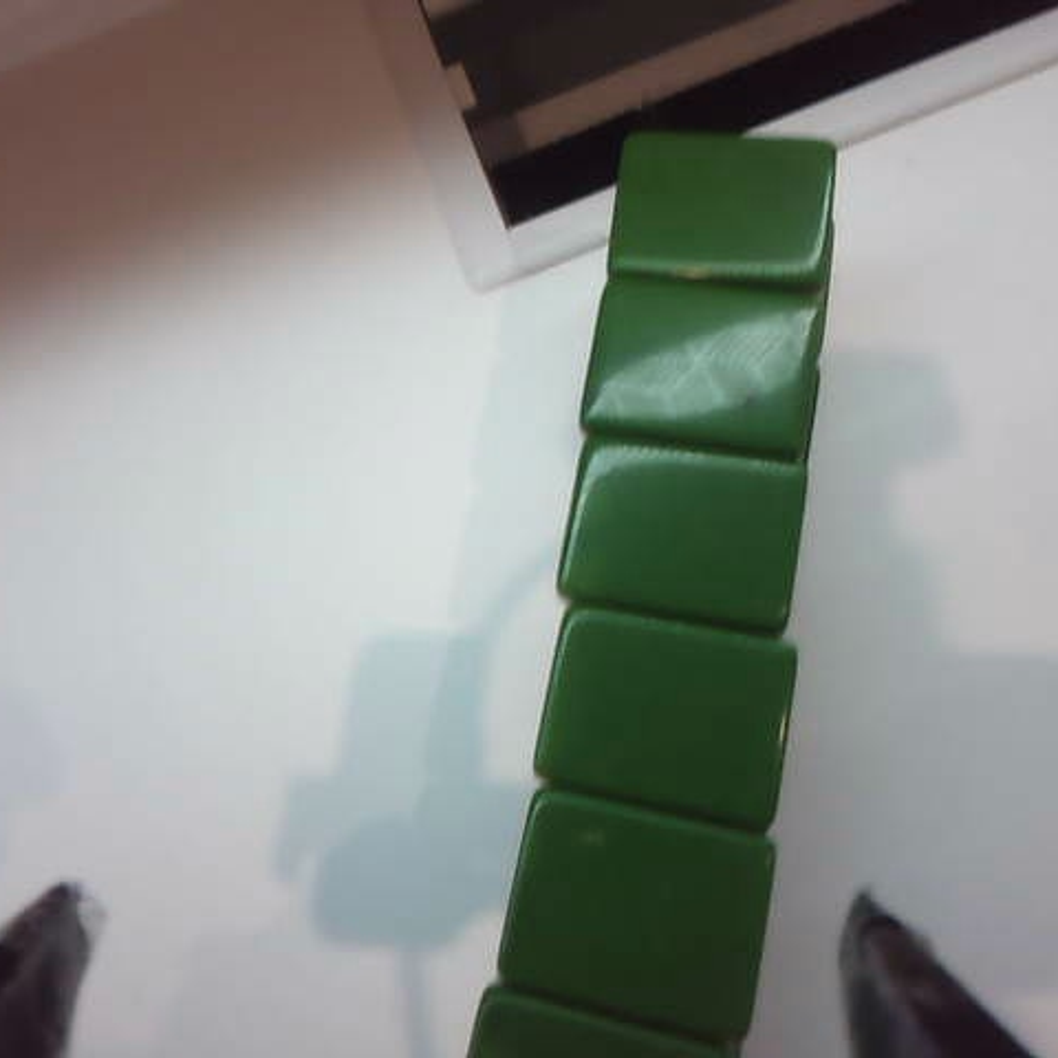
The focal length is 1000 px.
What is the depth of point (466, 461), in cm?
24.2
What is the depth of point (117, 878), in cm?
22.7
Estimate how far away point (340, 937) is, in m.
0.22
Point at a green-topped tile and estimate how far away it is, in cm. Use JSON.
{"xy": [664, 710], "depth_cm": 17.8}
